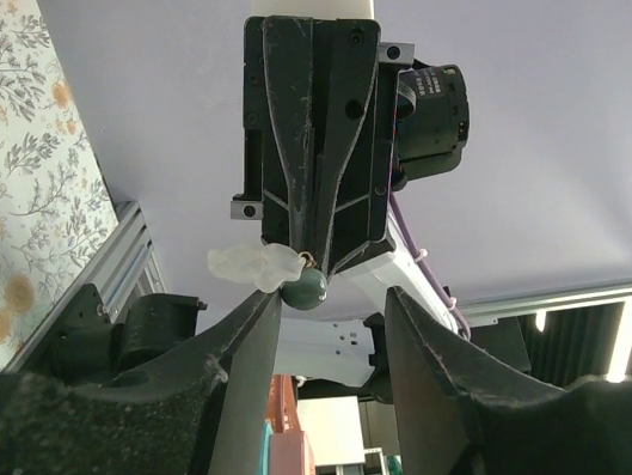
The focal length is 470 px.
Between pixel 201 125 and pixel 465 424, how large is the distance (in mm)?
693

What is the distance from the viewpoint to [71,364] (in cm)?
47.3

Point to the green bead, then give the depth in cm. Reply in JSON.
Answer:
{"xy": [306, 290], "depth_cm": 14.7}

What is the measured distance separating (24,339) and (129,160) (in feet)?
1.121

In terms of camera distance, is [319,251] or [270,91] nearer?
[319,251]

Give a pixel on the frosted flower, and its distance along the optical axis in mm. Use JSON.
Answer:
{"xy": [252, 263], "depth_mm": 140}

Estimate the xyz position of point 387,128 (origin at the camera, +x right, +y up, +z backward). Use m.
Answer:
(0.035, 0.053, -0.226)

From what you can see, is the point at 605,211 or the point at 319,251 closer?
the point at 319,251

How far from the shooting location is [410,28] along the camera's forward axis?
0.619 meters

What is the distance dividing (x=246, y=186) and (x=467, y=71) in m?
0.525

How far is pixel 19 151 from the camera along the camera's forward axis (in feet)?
1.600

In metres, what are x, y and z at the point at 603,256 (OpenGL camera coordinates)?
(0.539, -0.036, -0.837)

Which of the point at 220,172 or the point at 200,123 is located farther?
the point at 220,172

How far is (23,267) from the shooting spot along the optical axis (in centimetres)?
46.7

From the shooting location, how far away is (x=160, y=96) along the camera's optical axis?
2.199 feet

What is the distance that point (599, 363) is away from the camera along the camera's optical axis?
3.392 m

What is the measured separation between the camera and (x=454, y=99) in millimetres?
286

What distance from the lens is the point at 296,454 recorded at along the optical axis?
2.364ft

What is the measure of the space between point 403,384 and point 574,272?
88.1 cm
